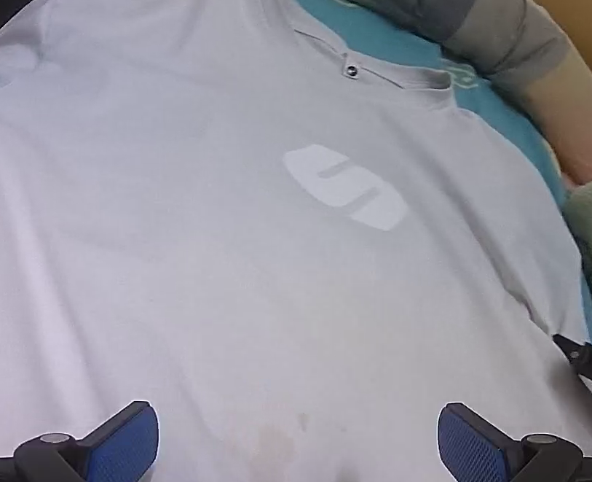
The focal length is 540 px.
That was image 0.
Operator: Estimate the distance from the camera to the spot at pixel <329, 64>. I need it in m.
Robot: 0.475 m.
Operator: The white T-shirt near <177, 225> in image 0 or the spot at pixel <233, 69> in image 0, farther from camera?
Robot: The spot at pixel <233, 69> in image 0.
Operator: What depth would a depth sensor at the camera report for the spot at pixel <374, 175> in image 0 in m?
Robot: 0.403 m.
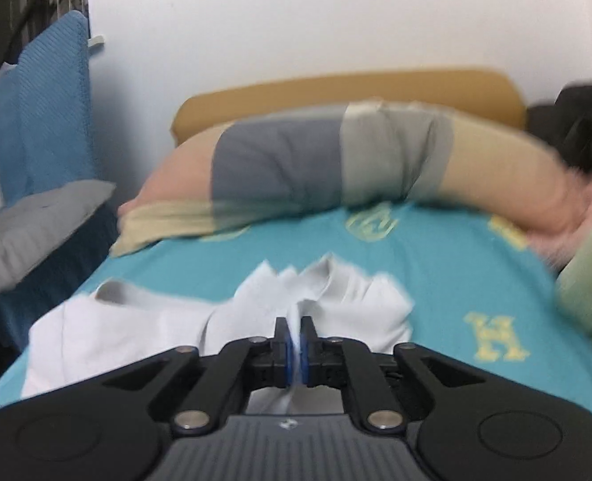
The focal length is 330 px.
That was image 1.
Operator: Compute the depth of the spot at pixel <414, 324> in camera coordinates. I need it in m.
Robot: 0.228 m.
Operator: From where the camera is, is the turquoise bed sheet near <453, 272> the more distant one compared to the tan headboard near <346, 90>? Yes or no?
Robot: No.
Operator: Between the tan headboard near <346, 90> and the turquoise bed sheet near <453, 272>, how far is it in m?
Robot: 0.515 m.
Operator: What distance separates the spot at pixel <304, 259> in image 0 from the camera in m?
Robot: 0.307 m.
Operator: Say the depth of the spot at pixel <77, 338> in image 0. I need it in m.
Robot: 0.210 m.
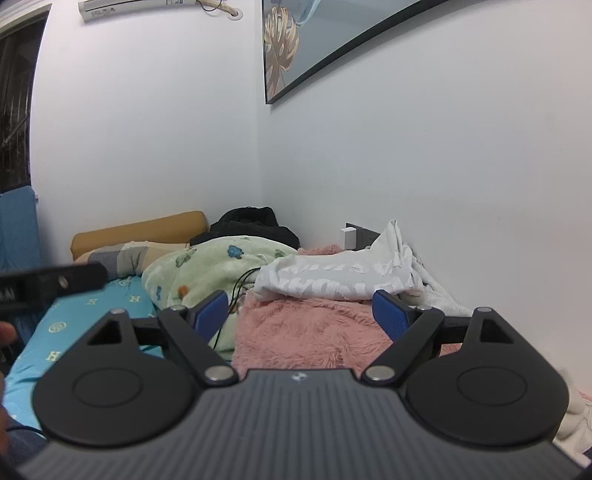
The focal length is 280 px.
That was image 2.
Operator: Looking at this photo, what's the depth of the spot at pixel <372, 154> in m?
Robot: 0.692 m.
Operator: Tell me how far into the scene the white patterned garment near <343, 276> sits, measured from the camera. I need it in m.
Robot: 0.438 m.
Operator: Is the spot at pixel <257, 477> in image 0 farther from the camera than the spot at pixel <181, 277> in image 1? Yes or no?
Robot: No.
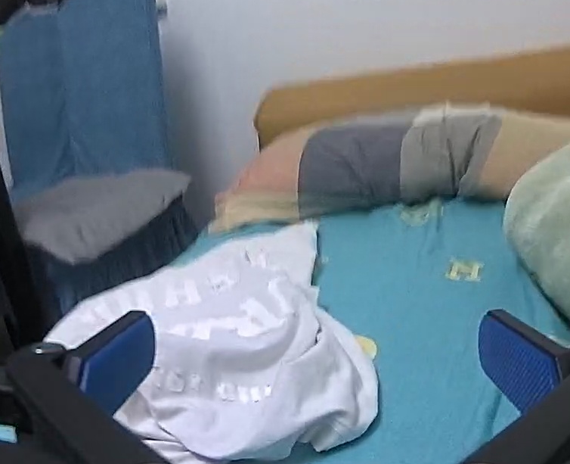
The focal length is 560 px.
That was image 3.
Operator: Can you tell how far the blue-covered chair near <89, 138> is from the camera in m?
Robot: 1.371 m.
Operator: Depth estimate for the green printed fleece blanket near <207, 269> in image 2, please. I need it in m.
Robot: 0.703 m.
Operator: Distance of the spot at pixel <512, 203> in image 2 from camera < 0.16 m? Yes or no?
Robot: No.
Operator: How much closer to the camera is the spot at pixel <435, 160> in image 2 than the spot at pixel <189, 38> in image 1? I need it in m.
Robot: 0.219 m.
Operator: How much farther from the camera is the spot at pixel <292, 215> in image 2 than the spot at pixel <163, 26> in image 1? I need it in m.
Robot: 0.517 m.
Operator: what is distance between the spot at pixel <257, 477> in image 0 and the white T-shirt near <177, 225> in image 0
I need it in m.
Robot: 0.134 m.
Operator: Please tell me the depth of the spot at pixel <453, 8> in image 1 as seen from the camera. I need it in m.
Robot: 0.602 m.
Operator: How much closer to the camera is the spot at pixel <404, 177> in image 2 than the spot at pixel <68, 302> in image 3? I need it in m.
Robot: 0.443 m.
